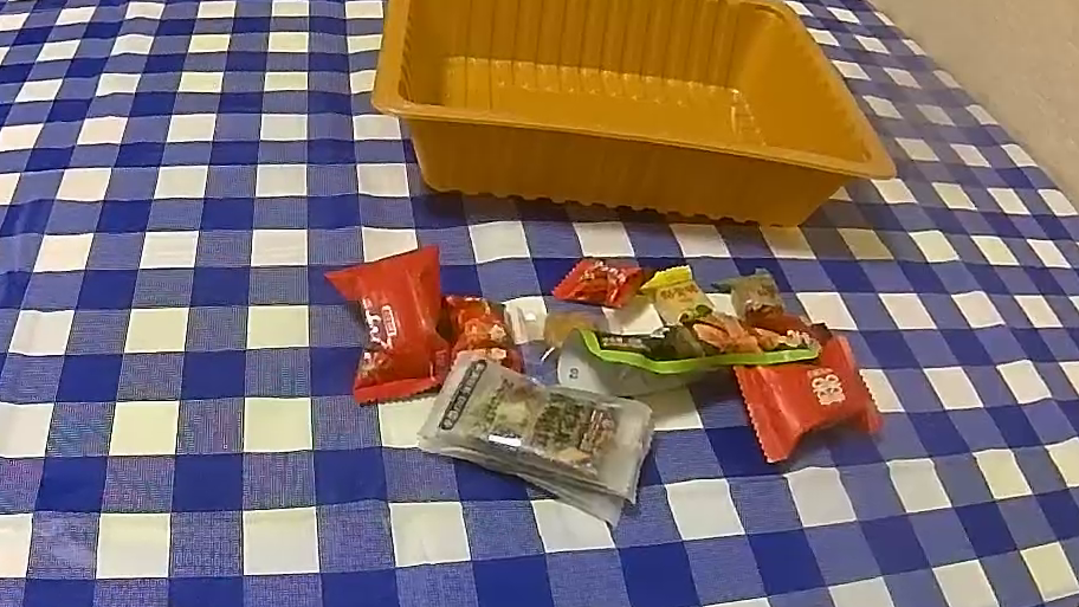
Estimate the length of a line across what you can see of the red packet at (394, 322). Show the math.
True size ~ 6.0 cm
Edges: (381, 260), (411, 395)
Size in pixels = sqrt((411 - 381)**2 + (395 - 260)**2) = 138 px
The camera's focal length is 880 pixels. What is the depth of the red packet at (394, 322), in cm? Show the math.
Distance = focal length * true size / size in pixels = 880 * 6.0 / 138 = 38.3 cm
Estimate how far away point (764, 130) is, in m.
0.543
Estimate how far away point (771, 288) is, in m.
0.418
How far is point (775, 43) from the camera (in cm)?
53.8
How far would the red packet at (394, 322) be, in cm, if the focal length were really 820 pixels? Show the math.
Distance = focal length * true size / size in pixels = 820 * 6.0 / 138 = 35.7 cm
